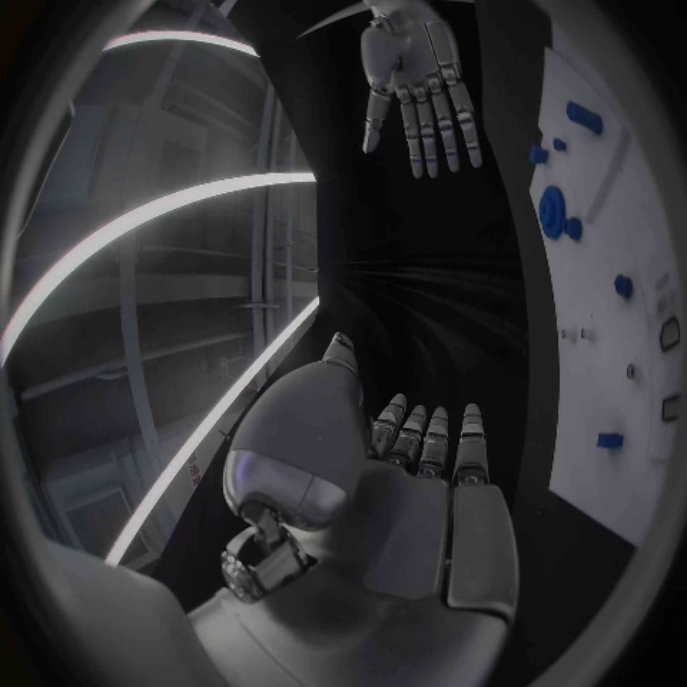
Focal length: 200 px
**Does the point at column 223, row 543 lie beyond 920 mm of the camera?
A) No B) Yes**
A

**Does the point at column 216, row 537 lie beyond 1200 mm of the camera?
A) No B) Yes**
A

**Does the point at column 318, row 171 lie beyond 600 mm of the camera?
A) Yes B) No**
A

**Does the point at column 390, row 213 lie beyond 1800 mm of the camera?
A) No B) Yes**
A

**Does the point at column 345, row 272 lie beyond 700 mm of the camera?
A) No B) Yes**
B

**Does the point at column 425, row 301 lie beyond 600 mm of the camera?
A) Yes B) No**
A

